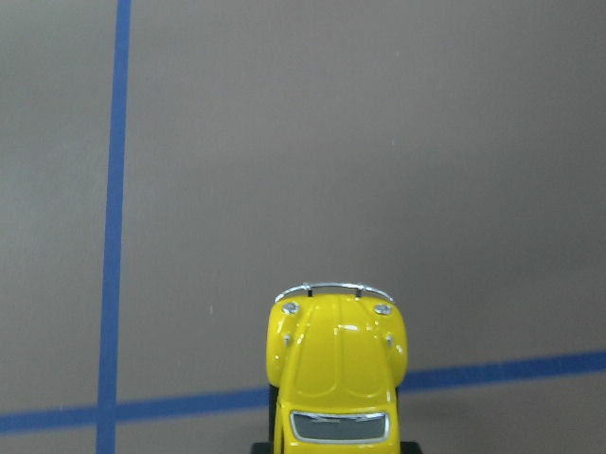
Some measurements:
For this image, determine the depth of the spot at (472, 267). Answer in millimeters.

Roughly 244 mm

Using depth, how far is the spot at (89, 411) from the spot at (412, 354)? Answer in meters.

Roughly 0.173 m

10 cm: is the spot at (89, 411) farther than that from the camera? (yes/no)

Yes

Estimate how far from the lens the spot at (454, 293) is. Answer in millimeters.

Roughly 240 mm

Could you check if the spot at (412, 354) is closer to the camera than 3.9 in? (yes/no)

No

